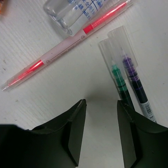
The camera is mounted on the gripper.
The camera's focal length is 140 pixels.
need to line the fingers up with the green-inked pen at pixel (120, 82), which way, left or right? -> right
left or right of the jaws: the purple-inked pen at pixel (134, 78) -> right
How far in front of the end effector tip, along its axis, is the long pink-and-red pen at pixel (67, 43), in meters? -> 0.029 m
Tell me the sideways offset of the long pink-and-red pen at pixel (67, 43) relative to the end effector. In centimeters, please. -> left: 3.1 cm
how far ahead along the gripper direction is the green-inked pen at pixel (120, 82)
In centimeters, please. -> 1.5 cm
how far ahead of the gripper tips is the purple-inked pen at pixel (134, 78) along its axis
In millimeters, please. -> 18 mm
